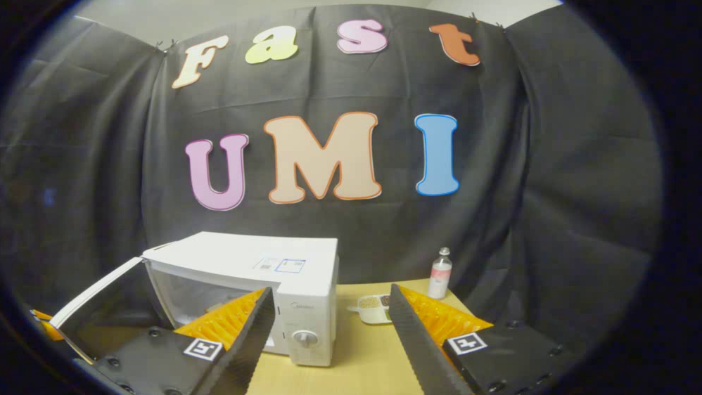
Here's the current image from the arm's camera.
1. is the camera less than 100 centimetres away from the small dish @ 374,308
Yes
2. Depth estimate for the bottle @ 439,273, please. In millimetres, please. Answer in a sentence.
The bottle @ 439,273 is at a depth of 580 millimetres.
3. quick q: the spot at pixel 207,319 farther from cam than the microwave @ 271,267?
No
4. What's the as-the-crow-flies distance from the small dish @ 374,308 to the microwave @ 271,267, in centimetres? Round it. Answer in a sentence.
In the real scene, the small dish @ 374,308 and the microwave @ 271,267 are separated by 36 centimetres, point to point.
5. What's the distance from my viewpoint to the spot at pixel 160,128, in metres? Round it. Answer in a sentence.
The spot at pixel 160,128 lies at roughly 0.64 metres from the camera.
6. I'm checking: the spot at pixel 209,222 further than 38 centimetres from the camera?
Yes
